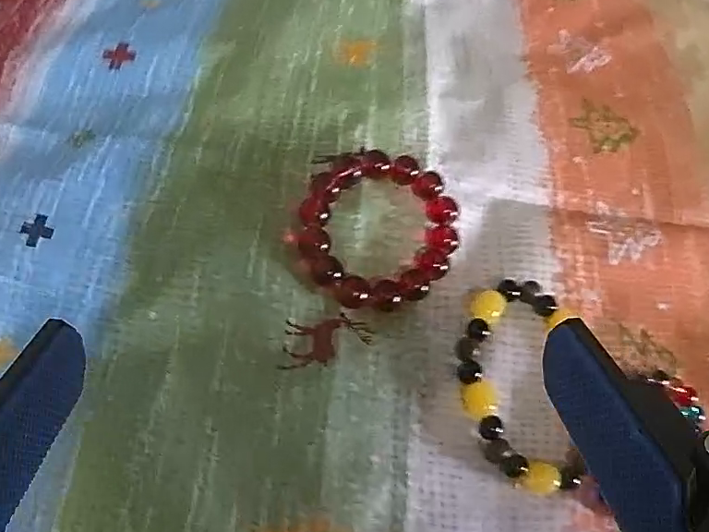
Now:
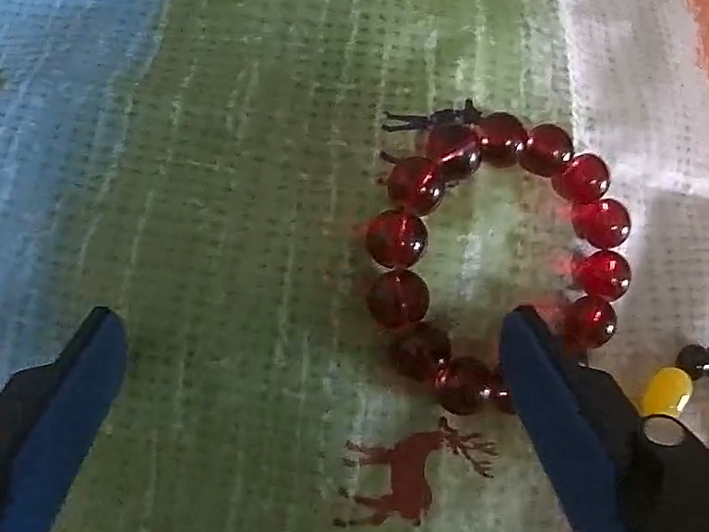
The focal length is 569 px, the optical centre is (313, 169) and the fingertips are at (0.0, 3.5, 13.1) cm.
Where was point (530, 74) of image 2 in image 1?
[402, 132]
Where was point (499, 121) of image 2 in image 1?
[373, 154]
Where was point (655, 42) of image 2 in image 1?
[498, 110]
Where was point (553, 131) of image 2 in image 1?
[407, 159]
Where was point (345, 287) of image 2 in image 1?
[288, 239]
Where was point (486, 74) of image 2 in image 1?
[374, 132]
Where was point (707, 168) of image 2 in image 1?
[532, 184]
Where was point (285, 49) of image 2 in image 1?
[259, 123]
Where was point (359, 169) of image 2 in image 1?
[299, 182]
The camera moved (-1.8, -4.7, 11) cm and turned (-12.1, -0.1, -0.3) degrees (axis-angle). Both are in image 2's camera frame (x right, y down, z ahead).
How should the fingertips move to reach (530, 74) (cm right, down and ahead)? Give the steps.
Match in image 1: (402, 132)
Lens distortion: too large to triangulate
Depth ≈ 15.5 cm
Right of the camera ≈ 6.3 cm
Down from the camera ≈ -2.8 cm
Offset = (right, down, depth) - fingertips = (6.3, -2.8, 15.5) - (0.0, 3.5, 13.1) = (6.3, -6.3, 2.4) cm
Would closing now pinch that exact spot? no
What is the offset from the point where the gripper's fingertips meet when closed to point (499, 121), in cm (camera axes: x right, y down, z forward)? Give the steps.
Match in image 1: (373, 154)
Lens distortion: small
Corrected for the turn = (373, 154) rotated by (12.1, 0.1, 0.3) degrees = (376, 32)
Shift in x = 376 - 499 = -123 px
Pixels from centre = 376 - 313 = 63 px
Depth = (focal length · move right - pixels from centre · move ahead) / shift = (569 · (-1.8) - 63 · 11) / (-123) = (-1024.2 - 693) / (-123) = -1717.2 / (-123) = 14.0 cm
Right of the camera ≈ 4.7 cm
Down from the camera ≈ -1.2 cm
Offset = (right, down, depth) - fingertips = (4.7, -1.2, 14.0) - (0.0, 3.5, 13.1) = (4.7, -4.7, 0.9) cm
Would closing now pinch that exact spot? no
